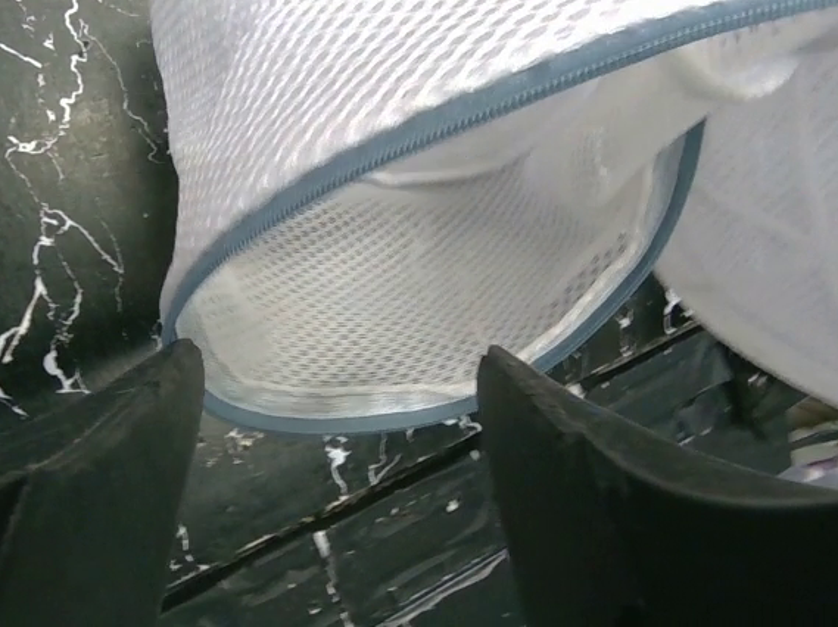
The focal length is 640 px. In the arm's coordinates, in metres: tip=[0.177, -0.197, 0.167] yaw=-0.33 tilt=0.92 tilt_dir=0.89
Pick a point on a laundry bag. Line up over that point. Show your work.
Laundry bag: at (348, 115)
Going straight down, the gripper lands at: (278, 334)
Gap right in the image ≈ -0.017 m (measured in the arm's xy plane; from this camera angle, the point appears right of the landing spot)
Gap up in the image ≈ 0.045 m
Image right, in the arm's axes = (cos(yaw), sin(yaw)) = (cos(-0.33), sin(-0.33)) = (0.946, -0.324)
Image up, in the arm's axes = (-sin(yaw), cos(yaw)) = (0.324, 0.946)
Move = gap right × image right + gap up × image up = -0.017 × (0.946, -0.324) + 0.045 × (0.324, 0.946) = (-0.002, 0.048) m
New position = tip + move = (0.177, -0.197) + (-0.002, 0.048) = (0.175, -0.149) m
Distance to move = √((-0.002)² + 0.048²) = 0.048 m
Lined up before moving (within 0.02 m)? 0.048 ≥ 0.02, so no
